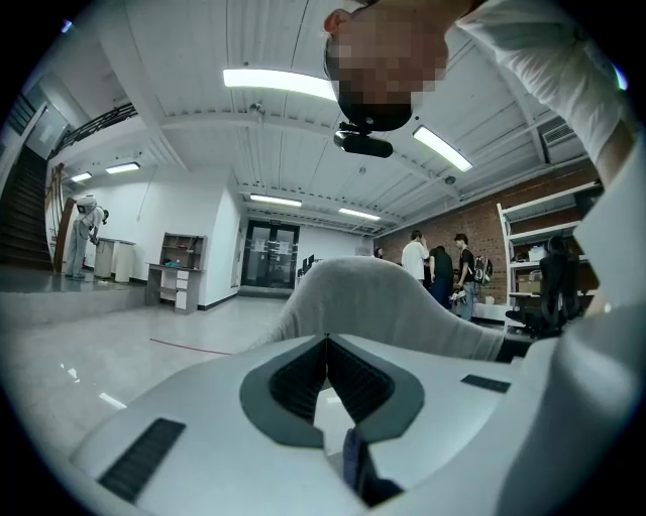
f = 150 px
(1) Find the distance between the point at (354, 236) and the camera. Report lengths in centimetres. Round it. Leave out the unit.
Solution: 501
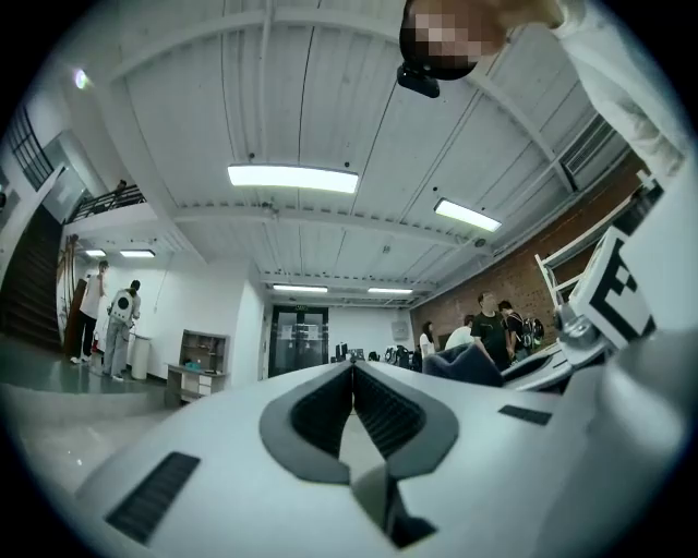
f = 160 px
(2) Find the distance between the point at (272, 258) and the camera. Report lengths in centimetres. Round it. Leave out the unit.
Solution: 317
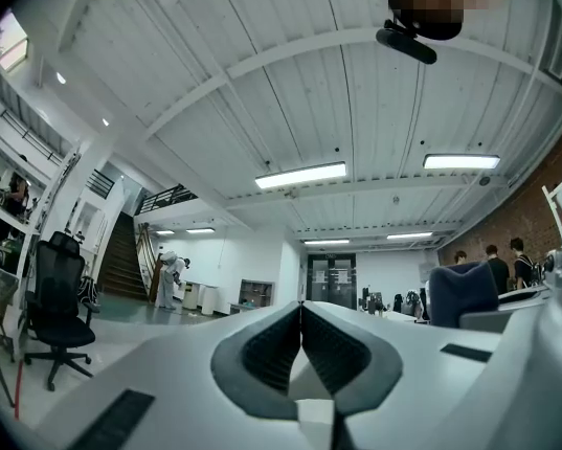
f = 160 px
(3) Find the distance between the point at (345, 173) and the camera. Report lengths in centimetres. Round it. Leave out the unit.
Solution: 174
